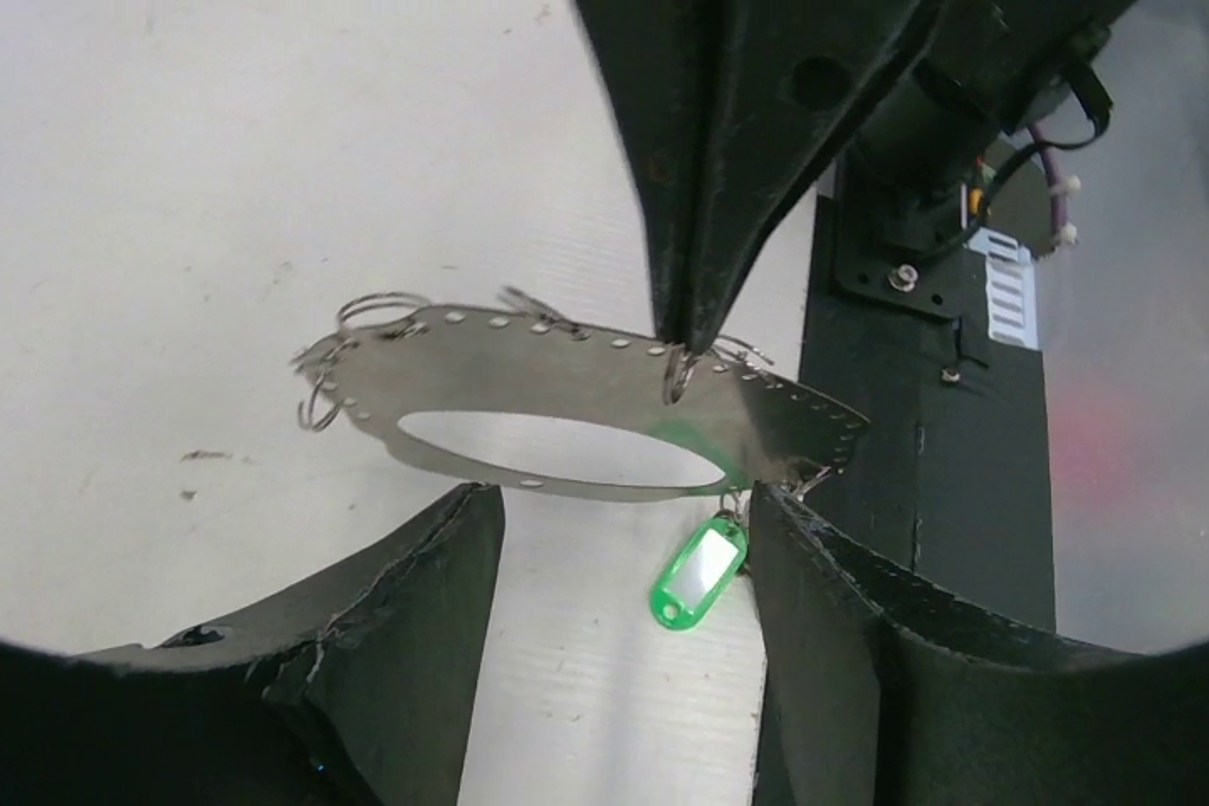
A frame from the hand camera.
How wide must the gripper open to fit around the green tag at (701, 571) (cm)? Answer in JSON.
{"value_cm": 2.5}
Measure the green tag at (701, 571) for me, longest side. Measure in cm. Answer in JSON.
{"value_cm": 5.4}
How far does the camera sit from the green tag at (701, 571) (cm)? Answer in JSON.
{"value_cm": 30.4}
